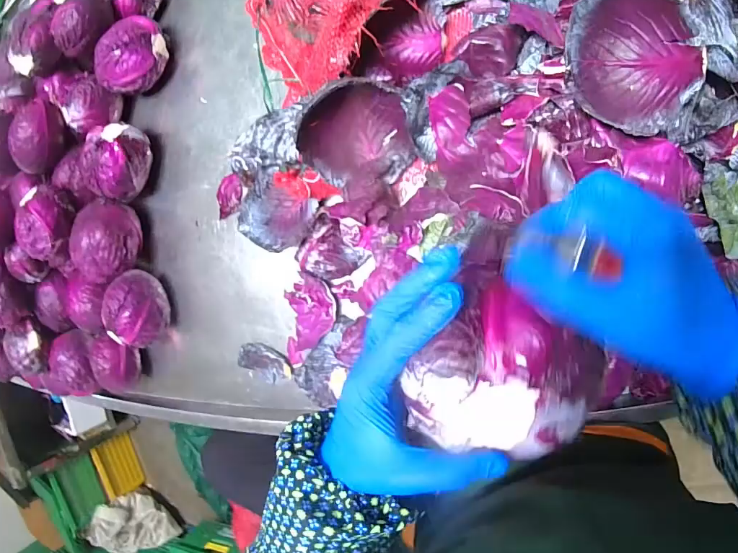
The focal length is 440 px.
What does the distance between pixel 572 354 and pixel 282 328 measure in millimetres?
413

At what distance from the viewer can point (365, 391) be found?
226 mm

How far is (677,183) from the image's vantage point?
0.995ft

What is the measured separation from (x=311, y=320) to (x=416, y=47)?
1.101 feet

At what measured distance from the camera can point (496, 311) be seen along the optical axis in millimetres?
198

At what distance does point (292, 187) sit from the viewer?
0.477 metres

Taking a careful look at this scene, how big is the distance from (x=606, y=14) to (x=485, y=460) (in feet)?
1.200

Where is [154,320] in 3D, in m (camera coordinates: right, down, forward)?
(-0.314, 0.065, 0.585)

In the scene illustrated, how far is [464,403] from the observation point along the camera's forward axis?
0.636 feet

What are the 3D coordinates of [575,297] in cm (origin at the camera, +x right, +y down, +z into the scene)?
(9.0, 1.0, 18.0)

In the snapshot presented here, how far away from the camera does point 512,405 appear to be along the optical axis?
0.615 feet

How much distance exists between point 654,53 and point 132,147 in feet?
2.112

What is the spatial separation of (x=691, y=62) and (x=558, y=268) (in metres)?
0.253

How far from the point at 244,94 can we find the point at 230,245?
20.0 cm

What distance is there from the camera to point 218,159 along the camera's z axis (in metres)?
0.565

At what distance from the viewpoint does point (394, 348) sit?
0.690ft

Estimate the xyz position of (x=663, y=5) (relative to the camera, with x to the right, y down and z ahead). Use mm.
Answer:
(234, -229, 255)

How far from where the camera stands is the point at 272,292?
1.799 ft
